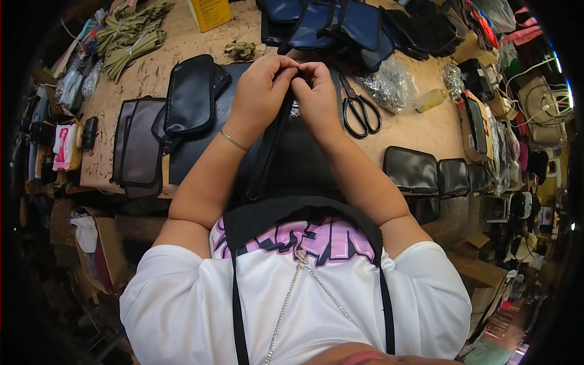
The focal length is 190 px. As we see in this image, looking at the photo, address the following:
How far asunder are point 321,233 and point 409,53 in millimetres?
678

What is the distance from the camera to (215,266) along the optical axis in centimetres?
17.7

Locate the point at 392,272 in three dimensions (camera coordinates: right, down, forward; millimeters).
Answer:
(117, 113, 186)

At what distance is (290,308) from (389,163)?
0.422 m

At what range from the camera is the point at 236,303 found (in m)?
0.151

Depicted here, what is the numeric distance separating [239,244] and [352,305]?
150mm

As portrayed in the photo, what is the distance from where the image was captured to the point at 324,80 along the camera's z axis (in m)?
0.258

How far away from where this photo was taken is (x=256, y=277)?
182 mm

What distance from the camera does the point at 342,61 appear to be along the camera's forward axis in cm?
43.5

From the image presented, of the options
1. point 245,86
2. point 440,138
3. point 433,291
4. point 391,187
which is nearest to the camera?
point 433,291

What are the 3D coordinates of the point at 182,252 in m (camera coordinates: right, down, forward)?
(-0.142, 0.090, 0.189)

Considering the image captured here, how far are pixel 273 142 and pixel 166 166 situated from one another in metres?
0.296

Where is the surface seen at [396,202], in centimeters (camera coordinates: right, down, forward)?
(17.9, 4.1, 30.2)

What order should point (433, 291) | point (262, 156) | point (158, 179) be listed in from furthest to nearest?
point (158, 179) → point (262, 156) → point (433, 291)

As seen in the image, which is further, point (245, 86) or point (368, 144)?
point (368, 144)

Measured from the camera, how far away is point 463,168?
1.614 feet

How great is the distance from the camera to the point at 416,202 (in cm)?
71.4

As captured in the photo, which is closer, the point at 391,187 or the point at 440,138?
the point at 391,187

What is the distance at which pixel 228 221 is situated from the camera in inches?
9.73

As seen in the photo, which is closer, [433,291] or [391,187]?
[433,291]

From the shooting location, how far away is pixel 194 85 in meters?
0.354

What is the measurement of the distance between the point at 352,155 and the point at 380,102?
0.898 feet

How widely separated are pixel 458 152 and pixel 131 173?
1.015 m
